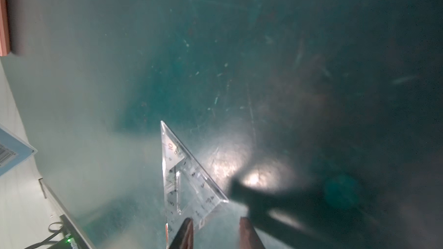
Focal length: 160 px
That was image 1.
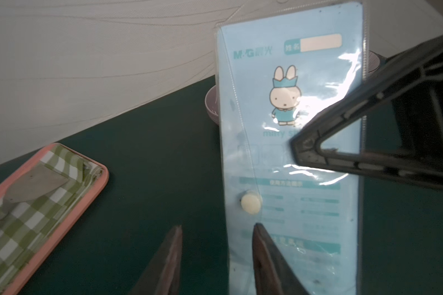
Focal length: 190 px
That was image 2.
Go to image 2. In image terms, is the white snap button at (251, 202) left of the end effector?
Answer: No.
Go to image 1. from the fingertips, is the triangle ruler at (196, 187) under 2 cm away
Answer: No.
